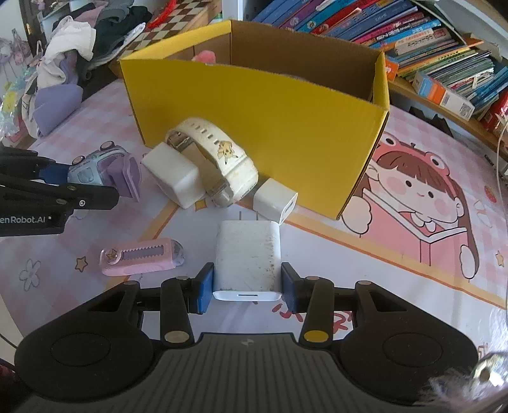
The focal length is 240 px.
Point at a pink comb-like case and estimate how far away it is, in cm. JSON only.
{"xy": [141, 257], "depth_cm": 17.1}
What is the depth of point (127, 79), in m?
0.190
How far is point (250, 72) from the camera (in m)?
0.136
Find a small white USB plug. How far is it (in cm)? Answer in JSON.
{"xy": [275, 200], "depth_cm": 19.1}
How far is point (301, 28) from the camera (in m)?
0.401
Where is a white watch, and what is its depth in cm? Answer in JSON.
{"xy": [219, 156], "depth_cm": 16.5}
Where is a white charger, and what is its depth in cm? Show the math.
Pixel: (248, 259)
Edge pixels: (247, 220), (247, 301)
Size in pixels = 301 - 220 = 81 px
Physical size ≈ 4.9 cm
Distance = focal length × physical size / size in pixels = 240 × 4.9 / 81 = 14.5 cm
